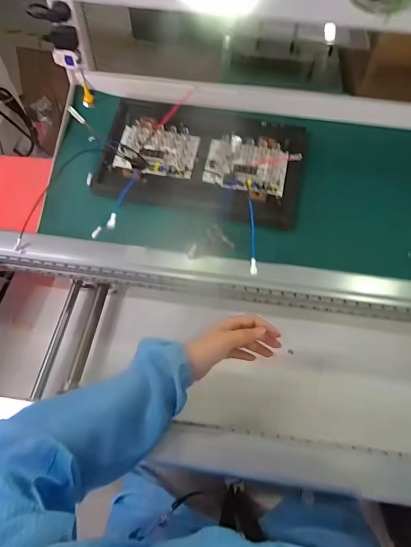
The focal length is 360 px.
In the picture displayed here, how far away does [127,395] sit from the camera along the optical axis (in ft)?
1.332

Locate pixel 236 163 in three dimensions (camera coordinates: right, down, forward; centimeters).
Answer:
(5.1, -18.3, 59.8)

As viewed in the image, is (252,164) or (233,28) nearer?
(252,164)

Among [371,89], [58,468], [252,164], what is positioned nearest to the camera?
[58,468]

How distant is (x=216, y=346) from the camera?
1.467 ft

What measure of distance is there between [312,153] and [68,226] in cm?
63.9

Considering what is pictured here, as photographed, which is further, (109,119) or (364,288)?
(364,288)

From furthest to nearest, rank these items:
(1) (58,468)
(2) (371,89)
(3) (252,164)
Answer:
(2) (371,89) → (3) (252,164) → (1) (58,468)

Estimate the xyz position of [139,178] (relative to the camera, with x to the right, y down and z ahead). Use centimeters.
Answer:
(-11.2, -16.2, 61.1)

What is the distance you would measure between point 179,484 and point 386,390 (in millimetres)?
530

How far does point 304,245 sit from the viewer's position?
1000 millimetres

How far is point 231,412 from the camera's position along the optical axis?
1.828ft

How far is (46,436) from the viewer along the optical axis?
365mm

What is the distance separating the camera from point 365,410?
0.860 metres

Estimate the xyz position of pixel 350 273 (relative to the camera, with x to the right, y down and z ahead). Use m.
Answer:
(0.371, -0.001, 0.920)

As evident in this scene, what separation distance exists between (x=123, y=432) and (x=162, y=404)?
0.052 metres

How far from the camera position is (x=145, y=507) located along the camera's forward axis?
23.10 inches

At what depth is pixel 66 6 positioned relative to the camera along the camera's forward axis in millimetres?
680

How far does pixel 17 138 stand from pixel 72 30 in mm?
383

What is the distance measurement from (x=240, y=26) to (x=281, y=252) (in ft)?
1.945

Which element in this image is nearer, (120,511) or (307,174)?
(120,511)

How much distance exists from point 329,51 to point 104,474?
0.974m

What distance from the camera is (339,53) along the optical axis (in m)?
0.864
